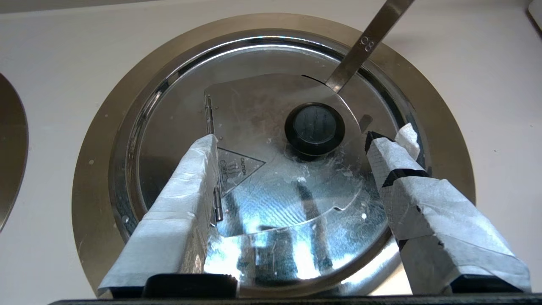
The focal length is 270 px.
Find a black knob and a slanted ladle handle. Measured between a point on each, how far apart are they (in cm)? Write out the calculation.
Black knob: pixel (315, 126), depth ≈ 19.4 cm
Slanted ladle handle: pixel (363, 46), depth ≈ 19.9 cm
Difference in the image plane ≈ 7.0 cm
Depth difference = 19.9 − 19.4 = 0.5 cm
Straight-line distance = √(difference in the image plane² + depth difference²) = √(7.0² + 0.5²) = 7.0 cm
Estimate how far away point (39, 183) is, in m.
0.200
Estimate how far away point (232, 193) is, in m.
0.197
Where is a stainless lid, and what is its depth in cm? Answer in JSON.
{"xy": [262, 190], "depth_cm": 19.7}
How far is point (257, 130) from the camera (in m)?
0.218
